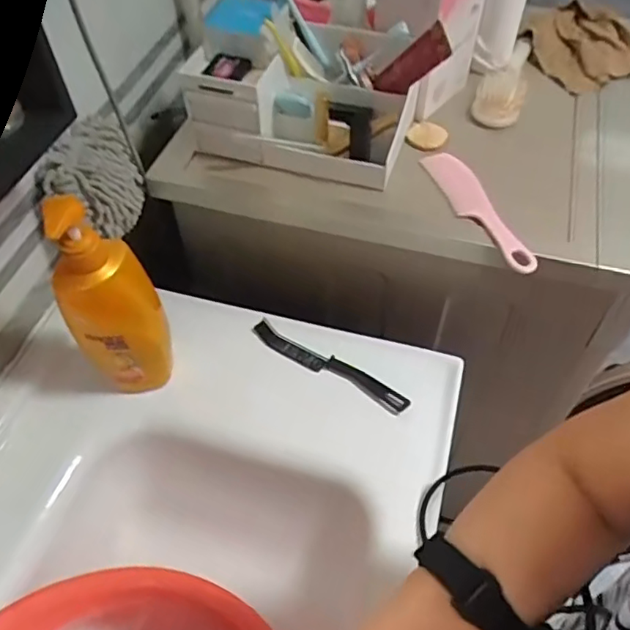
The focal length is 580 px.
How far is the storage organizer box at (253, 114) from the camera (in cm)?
69.1
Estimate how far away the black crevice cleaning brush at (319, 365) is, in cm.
68.5
